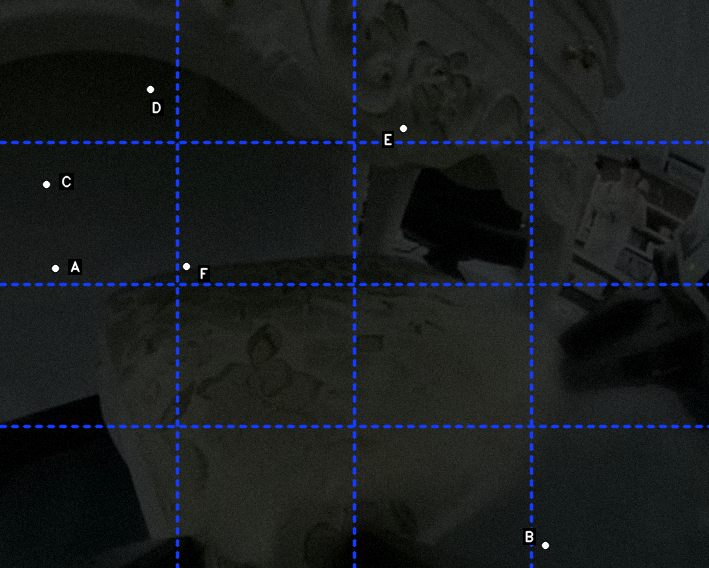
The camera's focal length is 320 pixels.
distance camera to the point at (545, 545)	514 millimeters
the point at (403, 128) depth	164 millimeters
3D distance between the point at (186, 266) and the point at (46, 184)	258 millimeters
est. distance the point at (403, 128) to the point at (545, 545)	778 millimeters
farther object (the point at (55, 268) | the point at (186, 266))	the point at (186, 266)
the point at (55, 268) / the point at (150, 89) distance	287 millimeters
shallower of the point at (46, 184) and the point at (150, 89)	the point at (46, 184)
